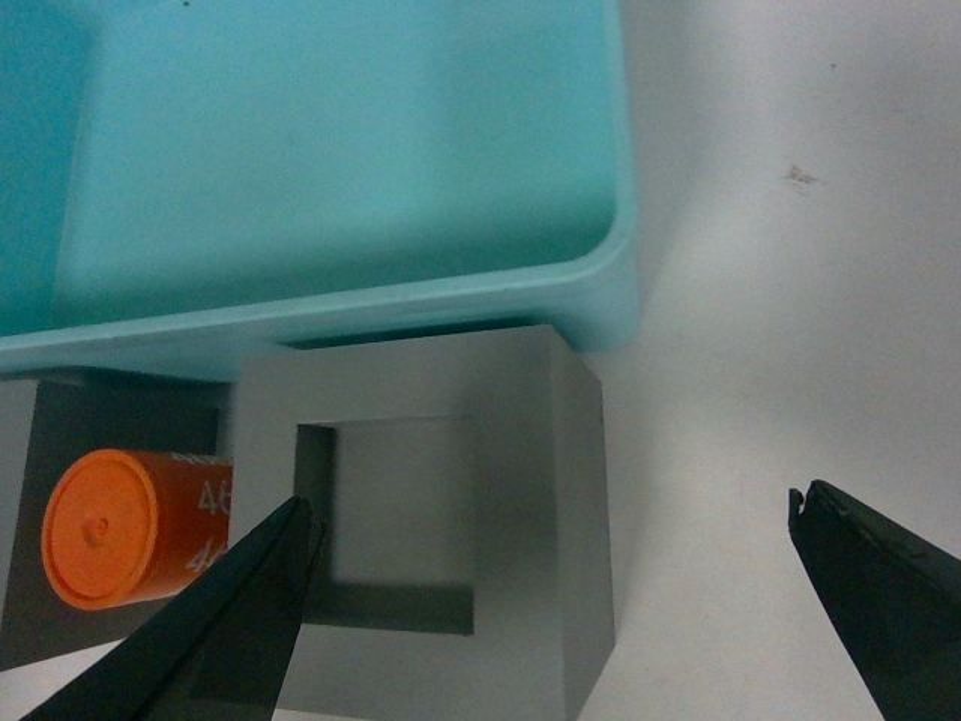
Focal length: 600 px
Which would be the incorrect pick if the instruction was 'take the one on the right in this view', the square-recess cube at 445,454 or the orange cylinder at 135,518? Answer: The orange cylinder
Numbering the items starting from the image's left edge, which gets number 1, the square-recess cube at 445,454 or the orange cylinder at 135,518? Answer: The orange cylinder
